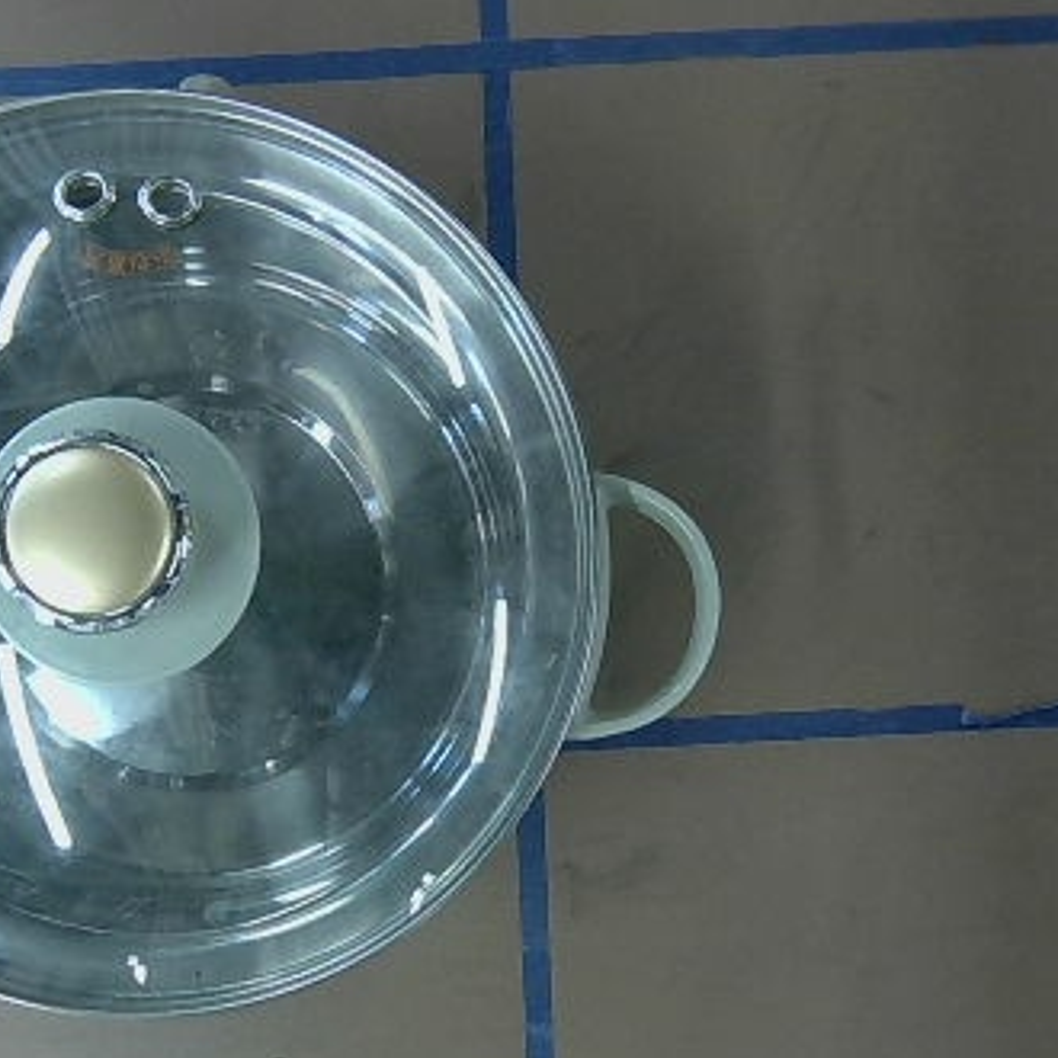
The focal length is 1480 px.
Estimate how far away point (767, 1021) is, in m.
0.524
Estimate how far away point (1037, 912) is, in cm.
52.3
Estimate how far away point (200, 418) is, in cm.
45.5
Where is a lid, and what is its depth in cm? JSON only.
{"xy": [145, 546], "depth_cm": 32.4}
